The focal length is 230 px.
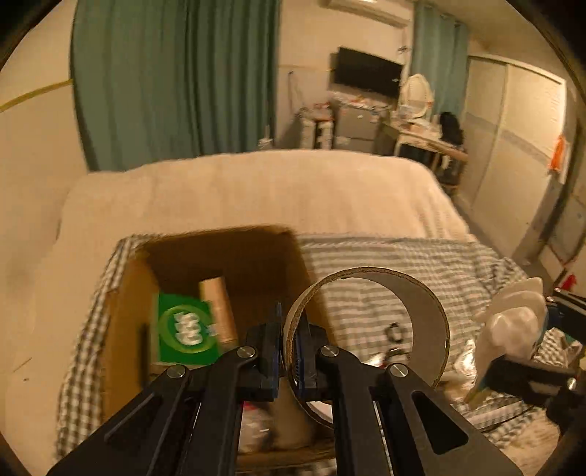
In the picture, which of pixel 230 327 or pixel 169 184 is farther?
pixel 169 184

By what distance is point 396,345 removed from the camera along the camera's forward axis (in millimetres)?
312

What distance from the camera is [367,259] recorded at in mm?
442

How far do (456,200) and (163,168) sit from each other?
9.555 ft

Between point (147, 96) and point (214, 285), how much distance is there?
152.8cm

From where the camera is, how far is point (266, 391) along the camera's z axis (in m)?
0.067

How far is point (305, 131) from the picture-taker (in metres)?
1.689

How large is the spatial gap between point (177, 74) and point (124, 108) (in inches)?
38.20

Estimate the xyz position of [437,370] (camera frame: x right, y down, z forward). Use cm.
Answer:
(9.5, 7.4, 10.1)

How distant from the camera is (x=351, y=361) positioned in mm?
74

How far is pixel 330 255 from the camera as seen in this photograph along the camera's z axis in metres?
0.443

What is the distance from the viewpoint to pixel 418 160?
180.9 centimetres

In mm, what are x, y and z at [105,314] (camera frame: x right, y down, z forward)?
(-297, 106, 275)

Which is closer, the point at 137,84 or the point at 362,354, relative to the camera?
the point at 362,354

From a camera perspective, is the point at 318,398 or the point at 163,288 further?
the point at 163,288

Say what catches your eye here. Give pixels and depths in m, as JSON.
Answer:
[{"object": "open cardboard box", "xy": [124, 314], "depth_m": 0.195}, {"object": "brown tube", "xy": [219, 307], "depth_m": 0.270}, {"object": "cream blanket", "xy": [256, 190], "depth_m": 0.526}, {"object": "grey checked cloth", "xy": [403, 264], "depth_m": 0.439}, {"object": "white tape roll", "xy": [370, 329], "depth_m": 0.333}, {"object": "green packet", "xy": [182, 329], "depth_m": 0.201}]

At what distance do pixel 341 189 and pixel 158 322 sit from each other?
495 millimetres

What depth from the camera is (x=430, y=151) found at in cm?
171.5
